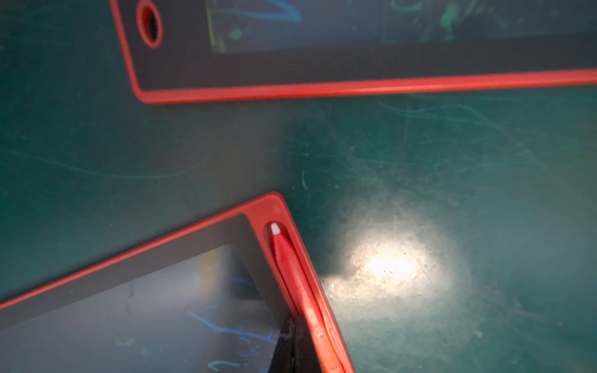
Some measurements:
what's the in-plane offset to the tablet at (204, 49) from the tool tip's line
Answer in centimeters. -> 2.9 centimeters to the left / 9.8 centimeters up.
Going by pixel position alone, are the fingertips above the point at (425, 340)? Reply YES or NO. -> YES.
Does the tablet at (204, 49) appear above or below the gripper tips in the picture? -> Above.
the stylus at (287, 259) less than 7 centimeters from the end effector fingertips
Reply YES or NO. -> YES.
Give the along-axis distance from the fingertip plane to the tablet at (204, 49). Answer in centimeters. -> About 1.7 centimeters.
